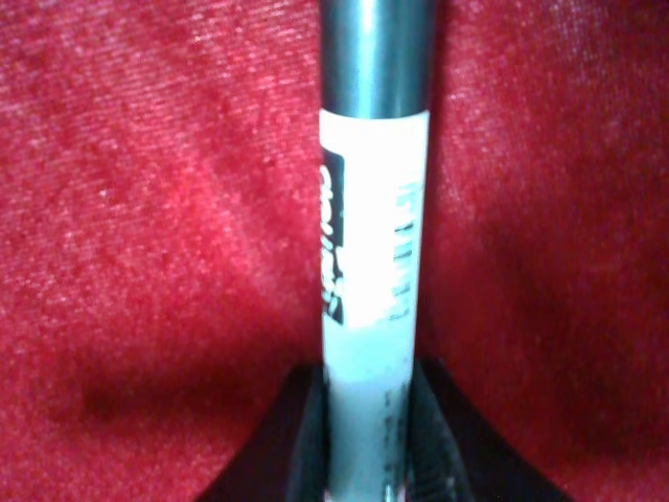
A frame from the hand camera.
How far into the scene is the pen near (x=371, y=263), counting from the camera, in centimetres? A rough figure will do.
9cm
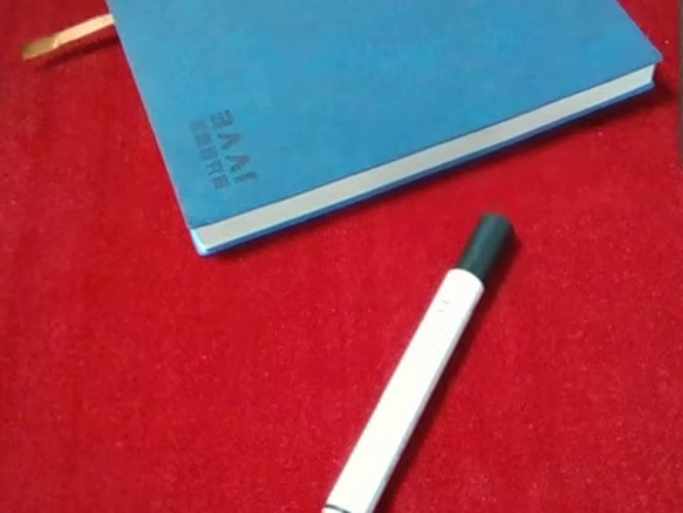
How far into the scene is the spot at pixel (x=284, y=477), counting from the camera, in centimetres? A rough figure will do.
38cm
